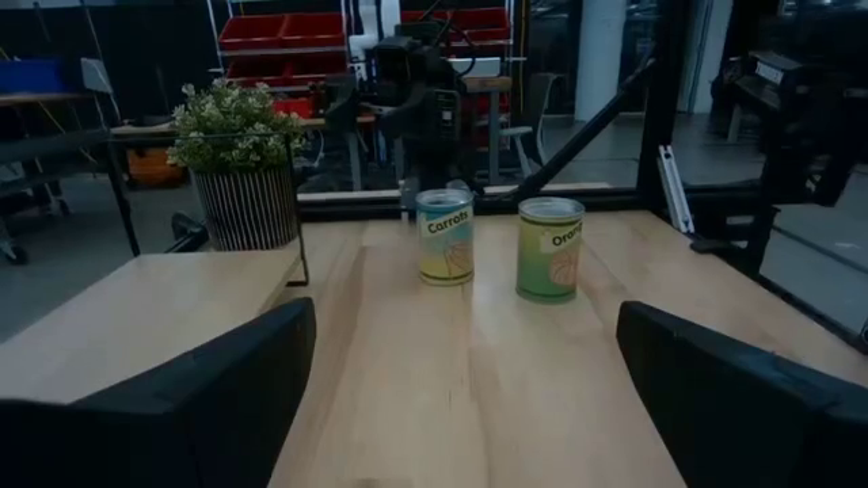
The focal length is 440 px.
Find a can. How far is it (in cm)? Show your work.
Position in the image: (549, 232)
Edge pixels: (547, 301), (552, 198)
Apparent size = sqrt((552 - 547)^2 + (301 - 198)^2) = 103 px
True size: about 11.1 cm
Depth = focal length * true size / apparent size = 440 * 11.1 / 103 = 47.4 cm
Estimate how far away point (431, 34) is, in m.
0.570
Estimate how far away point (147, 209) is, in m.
3.283
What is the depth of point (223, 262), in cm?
49.3
